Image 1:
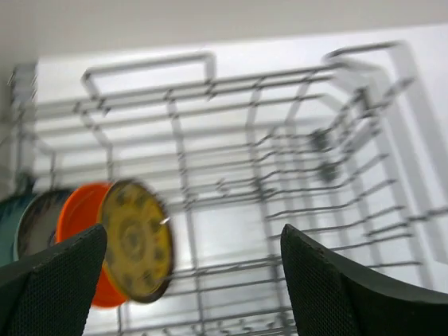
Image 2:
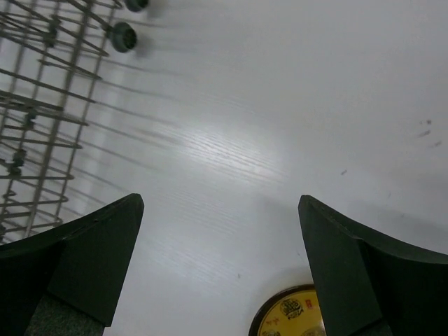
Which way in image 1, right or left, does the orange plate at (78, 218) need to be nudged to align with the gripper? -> right
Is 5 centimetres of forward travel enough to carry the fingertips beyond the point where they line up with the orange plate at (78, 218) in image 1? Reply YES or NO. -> NO
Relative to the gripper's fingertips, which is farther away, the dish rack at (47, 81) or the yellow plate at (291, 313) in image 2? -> dish rack
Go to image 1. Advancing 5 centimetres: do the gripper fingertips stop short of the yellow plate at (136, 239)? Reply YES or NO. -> YES
